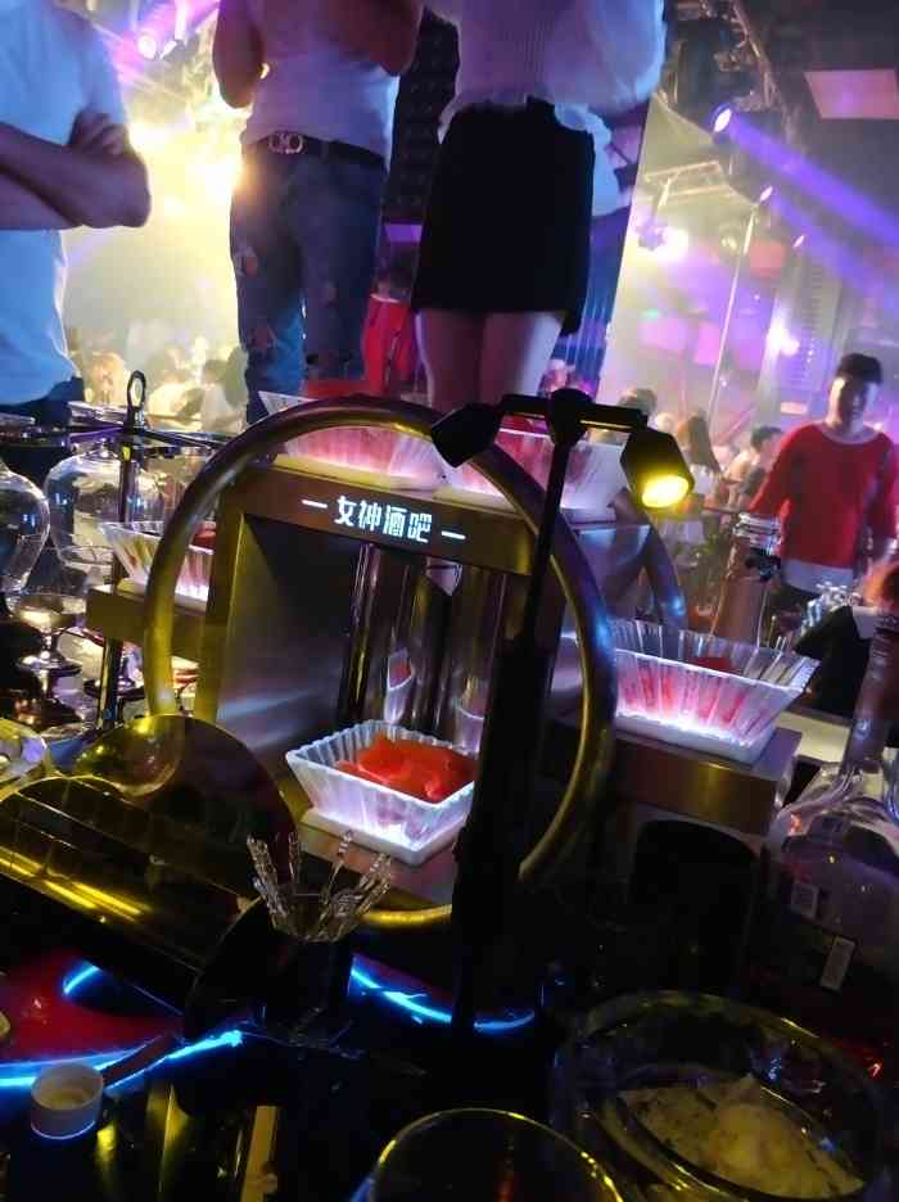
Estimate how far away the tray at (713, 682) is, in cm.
80.1
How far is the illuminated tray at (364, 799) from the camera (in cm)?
92.5
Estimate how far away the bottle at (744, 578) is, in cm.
152.3
